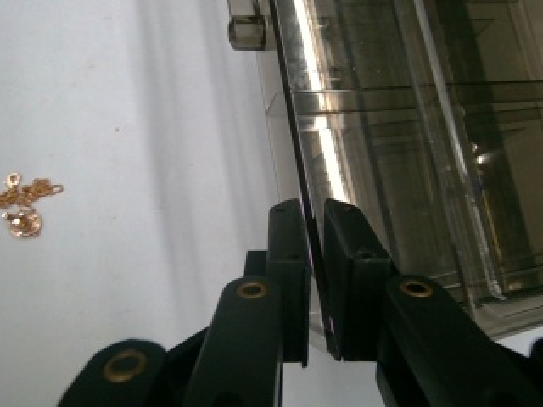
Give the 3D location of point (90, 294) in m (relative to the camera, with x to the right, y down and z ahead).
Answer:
(-0.087, 0.044, 0.179)

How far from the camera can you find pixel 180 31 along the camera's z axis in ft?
0.687

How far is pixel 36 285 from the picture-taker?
175 millimetres

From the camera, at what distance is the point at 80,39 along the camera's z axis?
19.8 cm

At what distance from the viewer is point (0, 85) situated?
0.611 feet

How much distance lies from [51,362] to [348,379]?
14.5 cm

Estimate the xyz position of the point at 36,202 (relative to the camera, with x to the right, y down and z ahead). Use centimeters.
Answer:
(-11.4, 0.0, 18.0)

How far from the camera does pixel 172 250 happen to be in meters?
0.188

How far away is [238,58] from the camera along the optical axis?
0.213 m

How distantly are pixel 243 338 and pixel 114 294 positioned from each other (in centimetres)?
14.4

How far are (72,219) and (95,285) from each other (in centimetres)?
3.4

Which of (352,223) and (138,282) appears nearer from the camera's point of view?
(352,223)

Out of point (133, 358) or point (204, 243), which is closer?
point (133, 358)

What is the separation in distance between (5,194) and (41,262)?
3.7 centimetres

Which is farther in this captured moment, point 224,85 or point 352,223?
point 224,85

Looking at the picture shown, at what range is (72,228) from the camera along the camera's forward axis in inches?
7.15

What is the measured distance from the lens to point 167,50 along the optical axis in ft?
0.675
